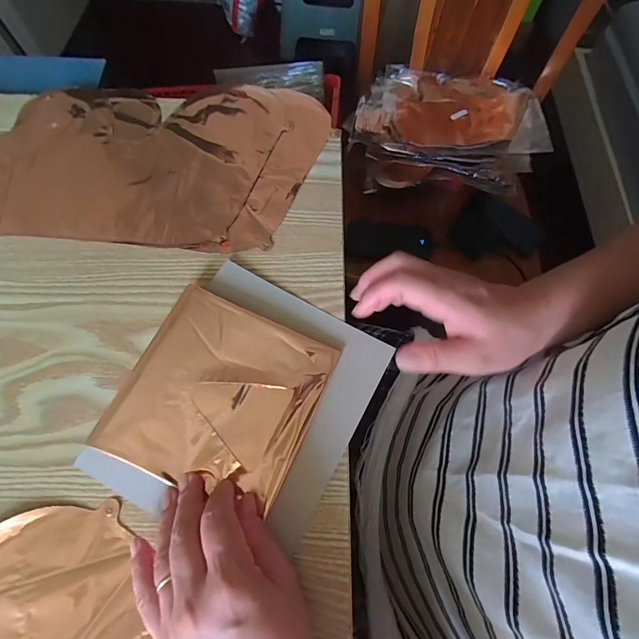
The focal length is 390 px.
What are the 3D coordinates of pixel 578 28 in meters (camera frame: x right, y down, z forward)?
(0.494, -0.556, 0.736)

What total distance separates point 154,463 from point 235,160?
295mm

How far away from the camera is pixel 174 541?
22.4 cm

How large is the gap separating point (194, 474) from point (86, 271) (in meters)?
0.20

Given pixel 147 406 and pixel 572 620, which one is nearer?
pixel 572 620

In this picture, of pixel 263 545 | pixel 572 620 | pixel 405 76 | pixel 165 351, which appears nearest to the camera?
pixel 572 620

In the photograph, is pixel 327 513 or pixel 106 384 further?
pixel 106 384

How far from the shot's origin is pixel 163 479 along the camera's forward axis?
0.27m

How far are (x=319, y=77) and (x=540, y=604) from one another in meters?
0.82

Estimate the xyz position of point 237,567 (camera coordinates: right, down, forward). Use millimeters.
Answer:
(-44, 132, 205)

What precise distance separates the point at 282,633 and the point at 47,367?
258 millimetres

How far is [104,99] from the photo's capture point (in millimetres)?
424

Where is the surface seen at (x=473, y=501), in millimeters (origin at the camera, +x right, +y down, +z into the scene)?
(112, 132, 280)

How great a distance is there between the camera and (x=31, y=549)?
10.15 inches

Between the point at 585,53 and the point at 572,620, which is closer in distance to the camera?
the point at 572,620

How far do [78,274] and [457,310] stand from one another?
1.045 feet

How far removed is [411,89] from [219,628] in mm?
898

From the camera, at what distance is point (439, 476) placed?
0.32 meters

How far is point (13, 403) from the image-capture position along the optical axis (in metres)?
0.30

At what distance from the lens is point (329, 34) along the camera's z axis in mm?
1612

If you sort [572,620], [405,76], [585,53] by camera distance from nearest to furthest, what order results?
[572,620] → [405,76] → [585,53]

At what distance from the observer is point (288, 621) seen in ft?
0.68

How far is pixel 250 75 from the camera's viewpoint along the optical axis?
0.76 m
